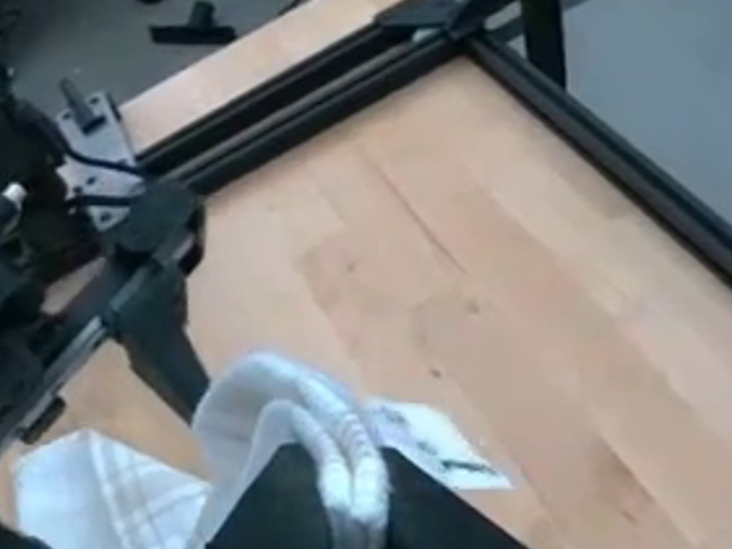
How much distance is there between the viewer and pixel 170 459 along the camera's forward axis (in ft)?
1.750

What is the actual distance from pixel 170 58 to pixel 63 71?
40.8 cm

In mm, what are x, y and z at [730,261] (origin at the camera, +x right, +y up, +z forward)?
(206, 6, 507)

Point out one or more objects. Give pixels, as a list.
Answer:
- small tag [449,461]
- towel [319,446]

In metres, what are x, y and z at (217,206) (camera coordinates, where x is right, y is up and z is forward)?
(-0.123, 0.054, 0.682)

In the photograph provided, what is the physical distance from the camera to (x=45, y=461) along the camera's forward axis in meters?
0.549

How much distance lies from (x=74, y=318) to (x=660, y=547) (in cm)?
30.8

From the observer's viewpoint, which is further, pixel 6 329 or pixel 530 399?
pixel 530 399

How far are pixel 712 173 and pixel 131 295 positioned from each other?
1642 mm

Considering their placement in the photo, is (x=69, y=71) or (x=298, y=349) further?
(x=69, y=71)

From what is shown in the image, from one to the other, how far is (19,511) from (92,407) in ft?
0.287

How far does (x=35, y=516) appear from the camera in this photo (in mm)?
523

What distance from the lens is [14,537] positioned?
0.249 m

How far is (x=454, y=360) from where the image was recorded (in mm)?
526

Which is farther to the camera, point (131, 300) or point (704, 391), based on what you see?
point (704, 391)

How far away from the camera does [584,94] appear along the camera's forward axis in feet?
6.476

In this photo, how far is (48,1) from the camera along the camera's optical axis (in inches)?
120.67

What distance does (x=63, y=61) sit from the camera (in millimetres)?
2749
